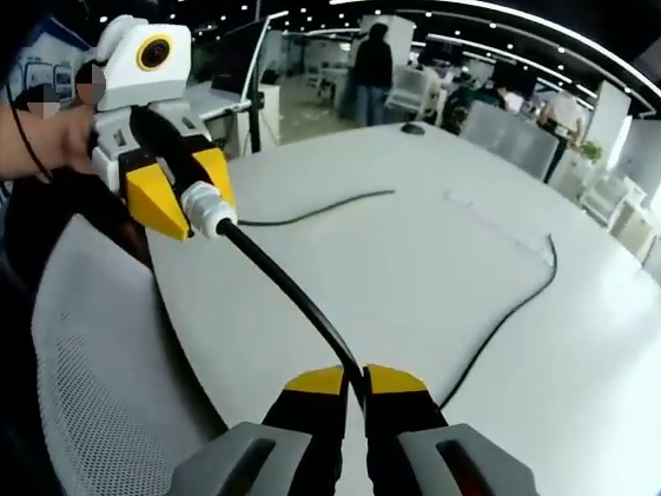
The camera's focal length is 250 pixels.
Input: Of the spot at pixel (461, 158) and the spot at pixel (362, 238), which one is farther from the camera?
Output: spot at pixel (461, 158)
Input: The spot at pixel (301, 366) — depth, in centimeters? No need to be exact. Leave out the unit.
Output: 25
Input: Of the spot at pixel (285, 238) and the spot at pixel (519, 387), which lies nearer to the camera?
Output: spot at pixel (519, 387)
